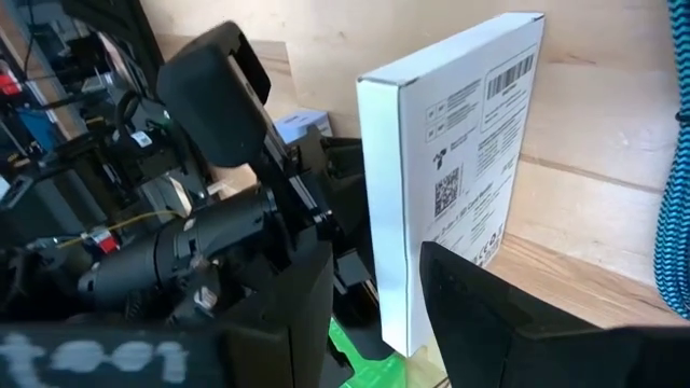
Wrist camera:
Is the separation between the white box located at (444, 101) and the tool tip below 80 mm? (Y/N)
Y
